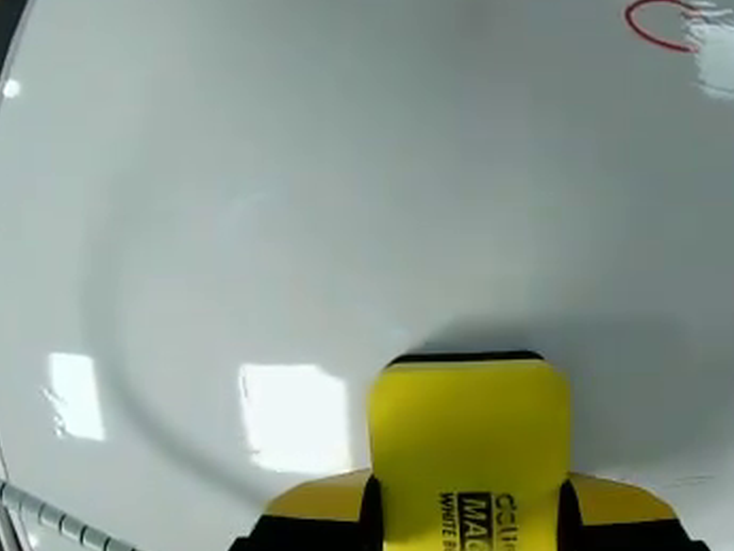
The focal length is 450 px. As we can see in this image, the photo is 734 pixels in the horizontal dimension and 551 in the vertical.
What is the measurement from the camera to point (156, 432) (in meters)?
0.16

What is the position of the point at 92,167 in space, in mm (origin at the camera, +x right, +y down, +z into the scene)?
(-128, -48, 172)

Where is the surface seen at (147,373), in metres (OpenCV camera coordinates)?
(-0.087, 0.036, 0.158)

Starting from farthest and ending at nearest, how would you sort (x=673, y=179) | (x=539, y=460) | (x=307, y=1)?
(x=307, y=1)
(x=673, y=179)
(x=539, y=460)

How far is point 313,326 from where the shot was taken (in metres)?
0.14

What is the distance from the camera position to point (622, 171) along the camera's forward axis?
116mm

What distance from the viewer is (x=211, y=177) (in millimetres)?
153

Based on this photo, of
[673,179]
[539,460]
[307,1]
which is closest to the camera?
[539,460]

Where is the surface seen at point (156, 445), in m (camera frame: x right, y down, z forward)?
(-0.088, 0.065, 0.157)

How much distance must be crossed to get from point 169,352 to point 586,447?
0.15m

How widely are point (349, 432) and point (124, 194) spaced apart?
0.13 metres

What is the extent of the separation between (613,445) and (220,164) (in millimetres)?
160

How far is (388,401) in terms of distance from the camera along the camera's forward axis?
0.10 meters

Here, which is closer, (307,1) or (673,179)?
(673,179)

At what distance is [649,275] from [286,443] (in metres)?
0.13

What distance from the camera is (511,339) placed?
0.12 meters

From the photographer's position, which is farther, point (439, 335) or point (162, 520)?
point (162, 520)

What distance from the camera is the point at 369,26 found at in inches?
5.51

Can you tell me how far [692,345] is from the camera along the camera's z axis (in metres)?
0.11

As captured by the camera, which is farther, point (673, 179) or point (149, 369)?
point (149, 369)

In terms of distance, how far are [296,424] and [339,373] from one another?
0.078 ft

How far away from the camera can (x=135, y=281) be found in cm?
16.1

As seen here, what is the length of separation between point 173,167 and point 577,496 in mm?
167
